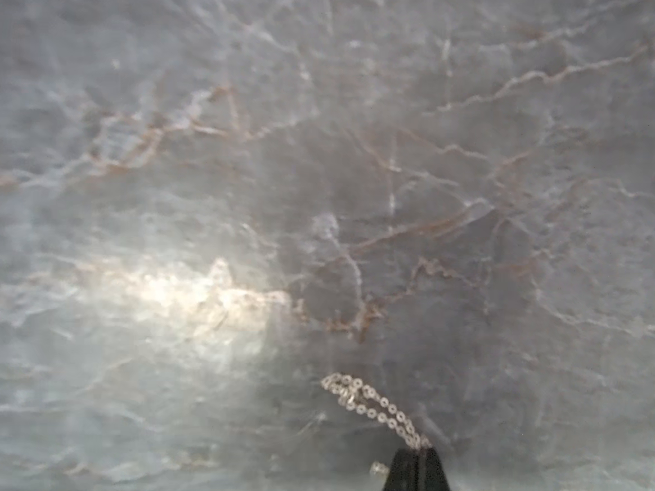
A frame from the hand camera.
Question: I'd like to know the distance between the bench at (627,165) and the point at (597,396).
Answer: roughly 5.9 centimetres

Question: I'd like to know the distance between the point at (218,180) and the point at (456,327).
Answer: roughly 6.2 centimetres

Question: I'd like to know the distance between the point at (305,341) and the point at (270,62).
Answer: roughly 5.7 centimetres

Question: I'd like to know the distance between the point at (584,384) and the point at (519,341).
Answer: roughly 2.4 centimetres

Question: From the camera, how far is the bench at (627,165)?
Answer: roughly 7.5 centimetres

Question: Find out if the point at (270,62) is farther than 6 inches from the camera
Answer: no

